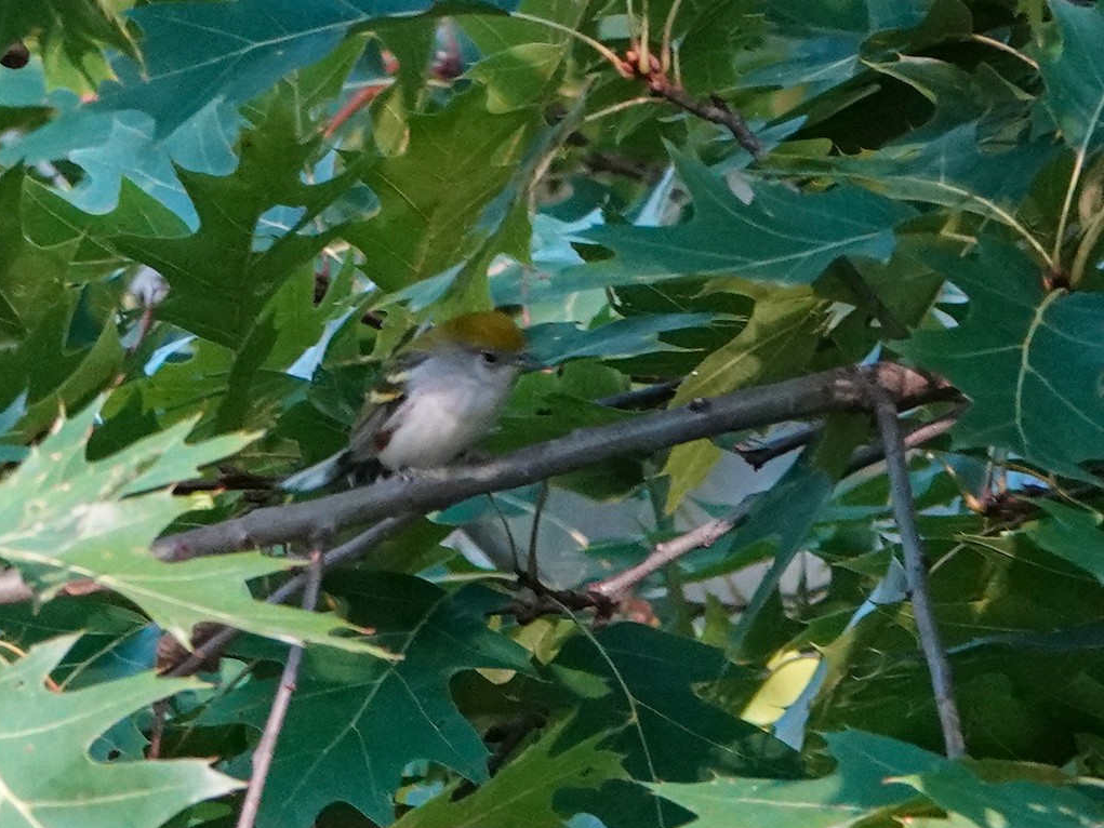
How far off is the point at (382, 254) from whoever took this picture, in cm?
~94.3 cm
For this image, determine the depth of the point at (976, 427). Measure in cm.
~73.9 cm
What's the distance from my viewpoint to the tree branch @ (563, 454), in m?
~0.802 m
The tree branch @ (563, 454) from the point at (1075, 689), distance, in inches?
~9.2 in
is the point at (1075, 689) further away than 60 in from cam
No
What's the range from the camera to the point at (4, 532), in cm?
~65.2 cm
